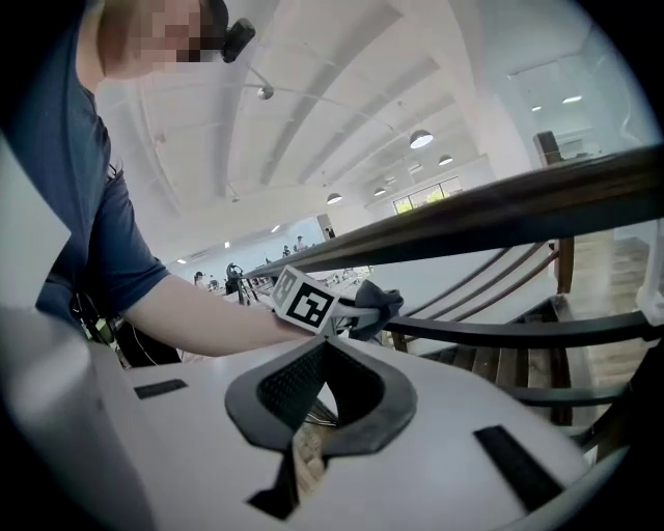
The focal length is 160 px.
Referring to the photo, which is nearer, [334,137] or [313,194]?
[334,137]

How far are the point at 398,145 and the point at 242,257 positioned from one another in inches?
253.10

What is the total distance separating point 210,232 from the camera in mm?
3953

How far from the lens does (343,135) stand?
11.397 ft

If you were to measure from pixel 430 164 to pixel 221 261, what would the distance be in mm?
8107

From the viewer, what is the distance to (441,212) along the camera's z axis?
0.17 meters

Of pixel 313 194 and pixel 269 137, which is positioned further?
pixel 313 194

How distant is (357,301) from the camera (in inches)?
12.18

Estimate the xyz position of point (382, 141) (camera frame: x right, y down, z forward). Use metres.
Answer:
(1.539, -3.735, 3.932)

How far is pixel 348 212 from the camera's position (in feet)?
19.40

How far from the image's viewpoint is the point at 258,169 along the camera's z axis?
12.752 feet

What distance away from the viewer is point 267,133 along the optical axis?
8.942ft

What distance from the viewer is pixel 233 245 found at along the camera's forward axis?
15.538 feet

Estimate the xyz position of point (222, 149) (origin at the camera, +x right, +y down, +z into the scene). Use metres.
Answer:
(-2.341, -2.463, 2.518)

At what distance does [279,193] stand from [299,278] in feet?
18.05

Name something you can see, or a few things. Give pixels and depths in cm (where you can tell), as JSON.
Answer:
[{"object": "handrail", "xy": [499, 213]}, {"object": "dark cloth", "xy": [381, 304], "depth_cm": 28.9}]

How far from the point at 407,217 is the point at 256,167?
495.1 centimetres

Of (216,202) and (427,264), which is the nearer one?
(427,264)
